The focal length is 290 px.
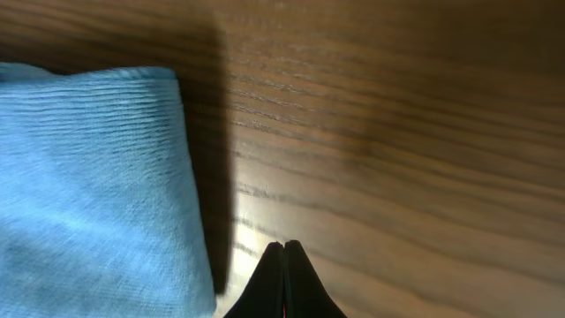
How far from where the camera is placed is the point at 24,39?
14.7 centimetres

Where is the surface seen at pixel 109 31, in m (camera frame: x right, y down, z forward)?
(-0.082, -0.061, 0.137)

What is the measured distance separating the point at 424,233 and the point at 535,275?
4.9cm

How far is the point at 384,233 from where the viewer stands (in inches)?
5.22

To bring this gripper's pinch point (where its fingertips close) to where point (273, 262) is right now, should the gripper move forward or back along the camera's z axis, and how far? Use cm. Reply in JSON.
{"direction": "back", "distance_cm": 1.8}

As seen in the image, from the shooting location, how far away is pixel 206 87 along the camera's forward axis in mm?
133

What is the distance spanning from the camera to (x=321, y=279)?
0.145 m

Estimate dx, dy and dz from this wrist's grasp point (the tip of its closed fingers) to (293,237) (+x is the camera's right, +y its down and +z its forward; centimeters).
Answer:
(0.7, 0.5, 4.8)

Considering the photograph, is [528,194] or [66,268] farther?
[66,268]

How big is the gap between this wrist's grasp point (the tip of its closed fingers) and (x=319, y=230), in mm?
48

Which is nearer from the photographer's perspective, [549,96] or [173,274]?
[549,96]

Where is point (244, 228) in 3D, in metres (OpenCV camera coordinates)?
(-0.018, 0.036, 0.147)

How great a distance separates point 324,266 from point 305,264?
0.244 ft

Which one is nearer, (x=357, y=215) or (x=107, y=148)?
(x=107, y=148)

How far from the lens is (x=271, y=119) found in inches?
5.15

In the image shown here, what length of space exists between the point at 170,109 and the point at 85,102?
3.0 centimetres

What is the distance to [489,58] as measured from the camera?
0.355 feet

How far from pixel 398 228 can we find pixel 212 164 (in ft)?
0.305

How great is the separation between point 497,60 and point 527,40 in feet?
0.036

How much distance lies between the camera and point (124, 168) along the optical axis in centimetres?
11.5

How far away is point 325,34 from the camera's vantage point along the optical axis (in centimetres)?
11.8

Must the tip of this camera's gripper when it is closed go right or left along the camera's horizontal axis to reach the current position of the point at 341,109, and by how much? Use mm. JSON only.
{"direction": "right", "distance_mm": 27}

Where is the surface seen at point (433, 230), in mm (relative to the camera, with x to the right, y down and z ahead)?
(69, 32, 128)

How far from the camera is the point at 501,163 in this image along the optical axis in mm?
116

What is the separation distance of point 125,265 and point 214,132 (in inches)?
2.98
